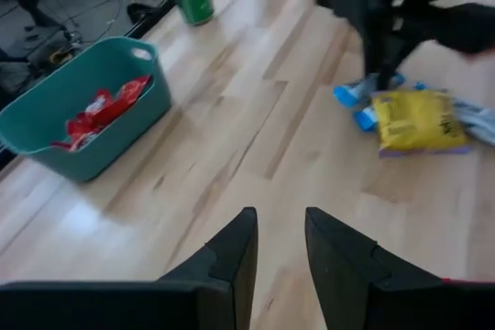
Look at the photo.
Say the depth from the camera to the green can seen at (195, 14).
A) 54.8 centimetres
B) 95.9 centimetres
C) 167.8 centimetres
A
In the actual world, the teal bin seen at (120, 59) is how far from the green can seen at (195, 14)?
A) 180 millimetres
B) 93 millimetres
A
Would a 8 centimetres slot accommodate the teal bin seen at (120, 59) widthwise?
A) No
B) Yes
A
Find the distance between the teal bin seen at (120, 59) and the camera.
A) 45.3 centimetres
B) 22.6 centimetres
A
